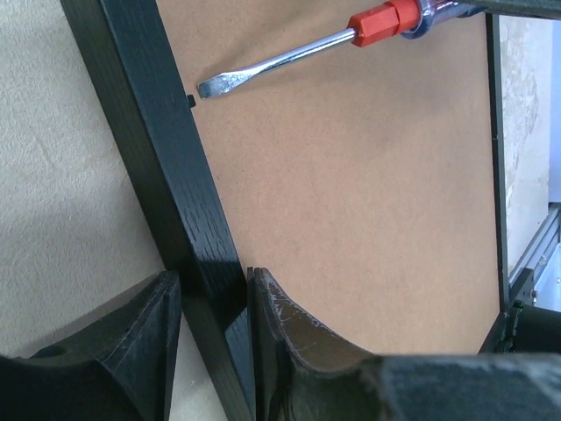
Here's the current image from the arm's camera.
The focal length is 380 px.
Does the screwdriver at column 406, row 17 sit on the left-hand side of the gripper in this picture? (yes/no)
no
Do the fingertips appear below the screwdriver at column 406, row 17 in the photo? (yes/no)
yes
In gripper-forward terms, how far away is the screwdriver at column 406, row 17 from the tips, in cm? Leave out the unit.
6.2
